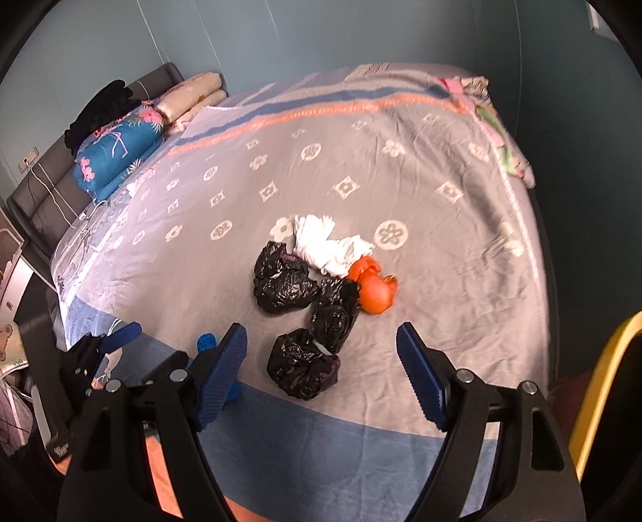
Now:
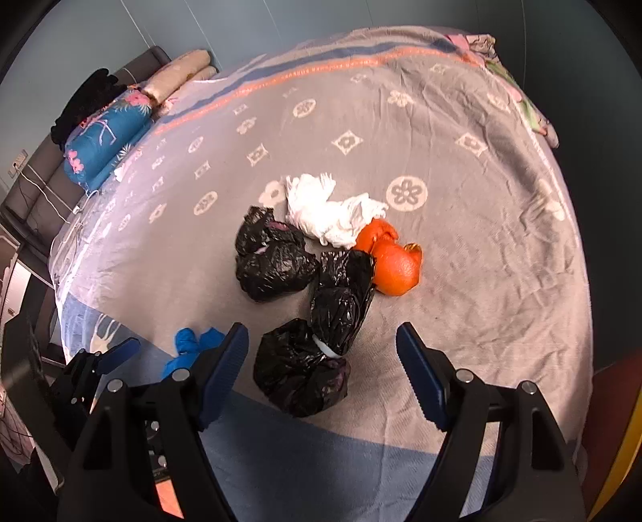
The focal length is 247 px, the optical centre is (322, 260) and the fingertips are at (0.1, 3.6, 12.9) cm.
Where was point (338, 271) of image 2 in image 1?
[333, 294]
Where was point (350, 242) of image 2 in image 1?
[343, 273]
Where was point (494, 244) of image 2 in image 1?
[457, 276]
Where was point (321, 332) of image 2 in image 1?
[319, 337]
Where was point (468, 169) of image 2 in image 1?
[444, 214]
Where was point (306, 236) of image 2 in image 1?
[310, 266]
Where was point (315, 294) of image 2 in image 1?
[316, 310]
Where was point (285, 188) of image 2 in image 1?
[293, 225]
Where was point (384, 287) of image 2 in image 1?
[367, 307]
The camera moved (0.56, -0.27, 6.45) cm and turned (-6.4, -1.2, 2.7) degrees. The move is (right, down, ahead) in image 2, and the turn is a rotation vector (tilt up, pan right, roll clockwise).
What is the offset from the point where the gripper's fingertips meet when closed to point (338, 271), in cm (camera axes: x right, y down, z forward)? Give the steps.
Match in image 1: (333, 294)
Lens distortion: small
Corrected for the turn = (333, 294) rotated by (6.4, 1.2, -2.7) degrees = (339, 266)
Disparity in y = 266 - 271 = -5 px, too small to triangulate
Depth: about 18.4 cm
Right of the camera = (x - centre x) * depth / focal length = (338 - 322) * 18.4 / 247 = 1.2 cm
Down from the camera = (y - centre y) * depth / focal length = (271 - 260) * 18.4 / 247 = 0.8 cm
Offset = (right, down, depth) - fingertips = (1.2, 0.8, 18.4) - (0.1, 3.6, 12.9) = (1.1, -2.8, 5.5) cm
Would the fingertips close on that exact spot? no
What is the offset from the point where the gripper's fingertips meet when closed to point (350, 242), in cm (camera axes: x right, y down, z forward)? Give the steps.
Match in image 1: (343, 273)
Lens distortion: small
Corrected for the turn = (343, 273) rotated by (6.4, 1.2, -2.7) degrees = (348, 244)
Disparity in x = 348 - 350 = -2 px, too small to triangulate
Depth: about 18.8 cm
Right of the camera = (x - centre x) * depth / focal length = (350 - 322) * 18.8 / 247 = 2.1 cm
Down from the camera = (y - centre y) * depth / focal length = (242 - 260) * 18.8 / 247 = -1.4 cm
Offset = (right, down, depth) - fingertips = (2.1, -1.4, 18.8) - (0.1, 3.6, 12.9) = (2.0, -5.0, 5.9) cm
Would the fingertips close on that exact spot? no
